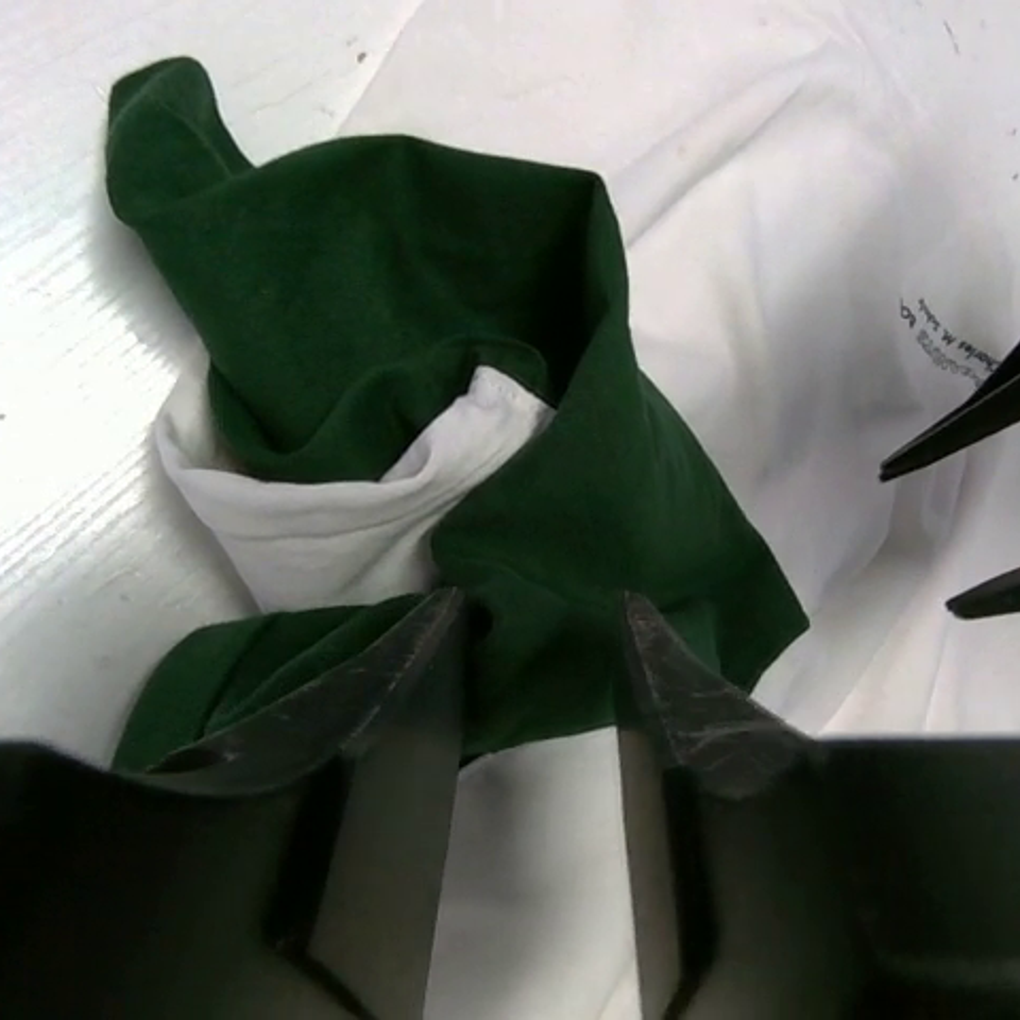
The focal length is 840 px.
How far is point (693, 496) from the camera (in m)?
0.21
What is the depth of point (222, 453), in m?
0.17
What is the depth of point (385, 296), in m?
0.19
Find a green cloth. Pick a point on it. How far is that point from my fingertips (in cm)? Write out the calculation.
Where the fingertips would meet: pixel (538, 612), depth ≈ 14.9 cm
Green cloth: pixel (345, 275), depth ≈ 18.3 cm
Ahead = object depth − fingertip depth = 18.3 − 14.9 = 3.4 cm
Right of the fingertips ≈ -4.4 cm
Down from the fingertips ≈ -7.0 cm
Total distance = √(ahead² + right² + down²) = √(3.4² + (-4.4)² + (-7.0)²) = 8.9 cm
